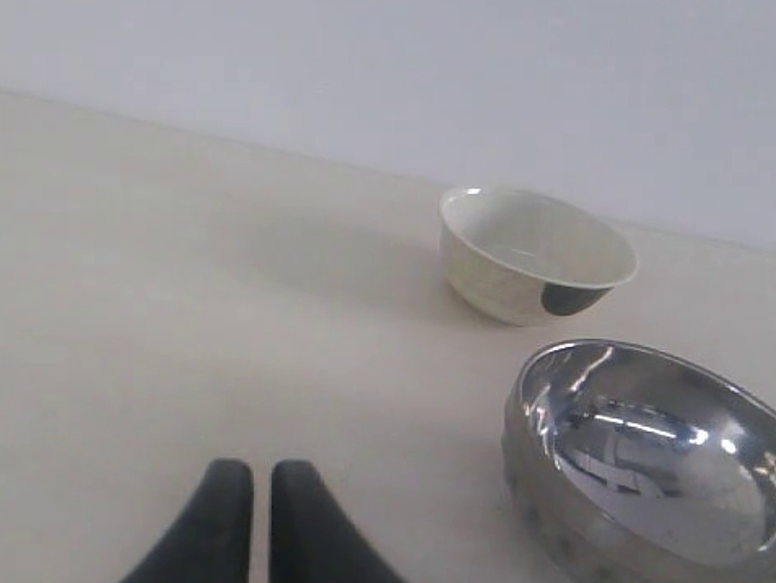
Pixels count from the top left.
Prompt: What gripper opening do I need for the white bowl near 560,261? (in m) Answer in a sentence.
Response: To grasp the white bowl near 560,261, the gripper must open about 0.116 m.

